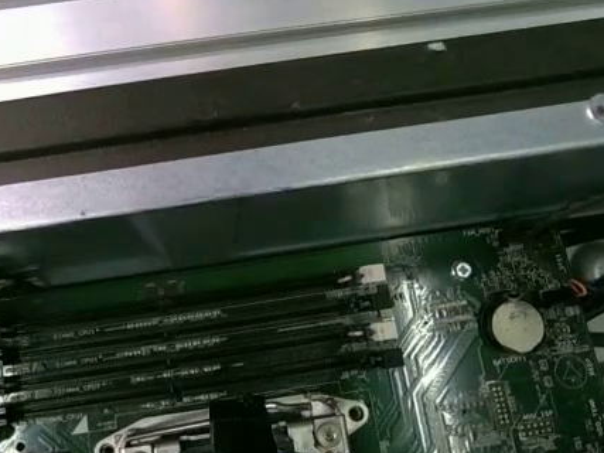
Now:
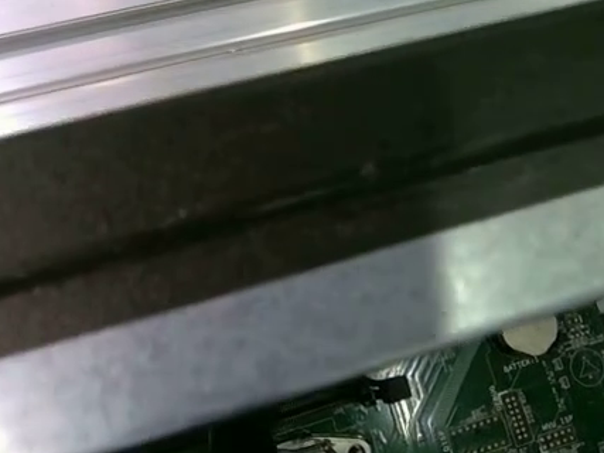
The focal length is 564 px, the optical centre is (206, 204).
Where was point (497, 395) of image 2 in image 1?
[485, 383]
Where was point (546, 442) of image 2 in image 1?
[526, 430]
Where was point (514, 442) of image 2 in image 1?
[496, 425]
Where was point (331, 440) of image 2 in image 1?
[335, 399]
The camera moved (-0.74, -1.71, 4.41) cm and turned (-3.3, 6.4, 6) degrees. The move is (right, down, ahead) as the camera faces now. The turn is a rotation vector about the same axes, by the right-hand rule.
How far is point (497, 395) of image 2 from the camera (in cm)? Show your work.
Match in image 1: (485, 383)
Lens distortion: small
Without the rotation = (485, 383) rotated by (3.3, -6.4, -6) degrees = (421, 315)
Shift in y = 315 − 395 = -80 px
Pixels from centre = 315 − 204 = 111 px
Depth = (focal length × move down − pixels from centre × move ahead) / shift = (564 × (-1.71) − 111 × 4.41) / (-80) = (-964.44 − 489.51) / (-80) = -1453.95 / (-80) = 18.2 cm
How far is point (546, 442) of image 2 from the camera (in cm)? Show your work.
Match in image 1: (526, 430)
Lens distortion: small
Without the rotation = (526, 430) rotated by (3.3, -6.4, -6) degrees = (461, 353)
Shift in y = 353 − 442 = -89 px
Pixels from centre = 353 − 204 = 149 px
Depth = (focal length × move down − pixels from centre × move ahead) / shift = (564 × (-1.71) − 149 × 4.41) / (-89) = (-964.44 − 657.09) / (-89) = -1621.53 / (-89) = 18.2 cm
